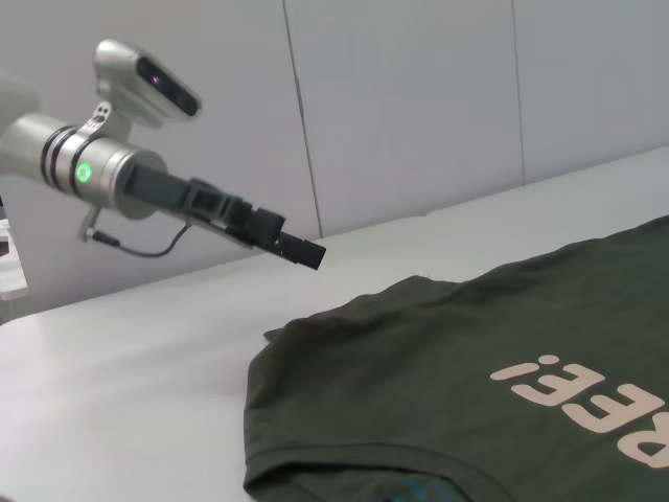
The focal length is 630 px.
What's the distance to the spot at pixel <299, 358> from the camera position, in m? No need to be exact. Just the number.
0.49
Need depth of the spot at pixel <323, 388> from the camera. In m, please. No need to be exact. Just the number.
0.45
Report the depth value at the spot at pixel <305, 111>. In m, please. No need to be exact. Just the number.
0.91
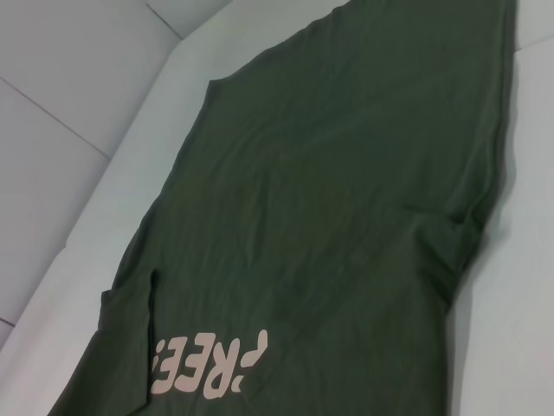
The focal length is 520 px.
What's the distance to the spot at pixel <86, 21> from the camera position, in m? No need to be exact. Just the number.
1.15
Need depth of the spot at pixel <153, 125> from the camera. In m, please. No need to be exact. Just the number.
1.04
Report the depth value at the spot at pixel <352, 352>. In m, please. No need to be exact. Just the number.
0.34
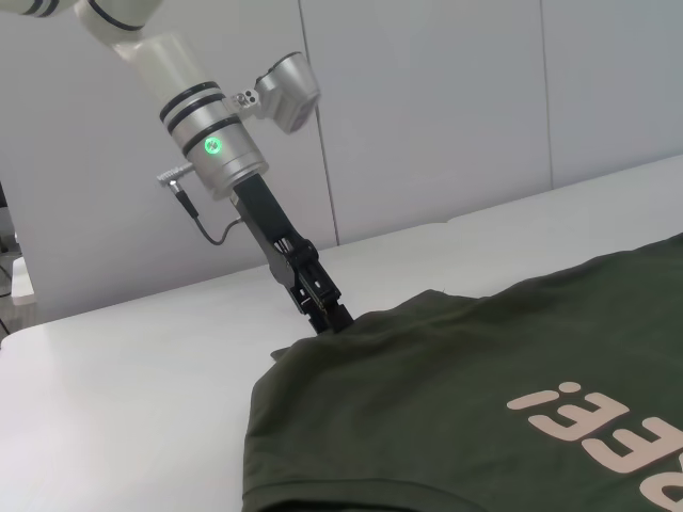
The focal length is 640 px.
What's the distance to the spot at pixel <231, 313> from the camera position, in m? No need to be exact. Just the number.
0.70
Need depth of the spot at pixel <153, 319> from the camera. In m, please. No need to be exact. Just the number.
0.72
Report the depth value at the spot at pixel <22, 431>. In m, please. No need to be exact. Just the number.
0.50
